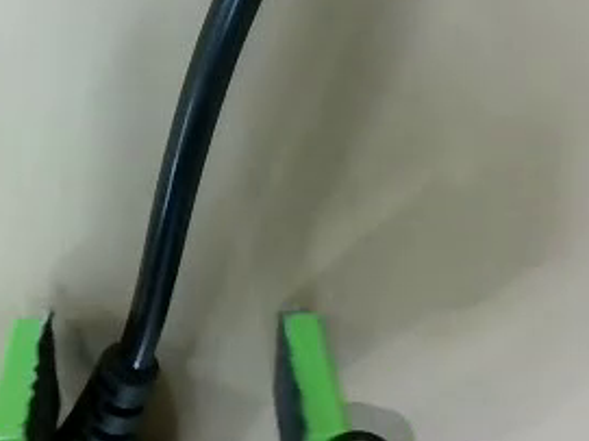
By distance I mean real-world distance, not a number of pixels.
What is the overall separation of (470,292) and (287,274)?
37mm

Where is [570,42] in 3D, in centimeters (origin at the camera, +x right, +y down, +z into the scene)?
(5.2, -3.1, 13.8)

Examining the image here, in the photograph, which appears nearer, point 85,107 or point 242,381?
point 85,107

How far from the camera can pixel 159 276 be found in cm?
13.9

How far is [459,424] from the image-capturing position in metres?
0.17

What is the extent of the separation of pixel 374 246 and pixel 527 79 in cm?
4.3

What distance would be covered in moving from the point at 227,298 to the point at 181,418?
32 millimetres

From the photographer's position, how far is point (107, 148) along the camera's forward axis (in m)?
0.14

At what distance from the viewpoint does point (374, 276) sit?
155 mm

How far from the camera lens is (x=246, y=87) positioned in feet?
0.46

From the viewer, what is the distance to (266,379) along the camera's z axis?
6.45 inches

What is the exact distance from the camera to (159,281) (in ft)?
0.46

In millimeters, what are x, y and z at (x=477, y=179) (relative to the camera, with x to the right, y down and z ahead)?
(35, -7, 148)

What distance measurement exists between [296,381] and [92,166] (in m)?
0.06

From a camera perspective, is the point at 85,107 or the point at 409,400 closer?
the point at 85,107

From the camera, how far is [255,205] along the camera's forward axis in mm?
149

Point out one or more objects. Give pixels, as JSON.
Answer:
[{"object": "cable", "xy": [196, 85]}]
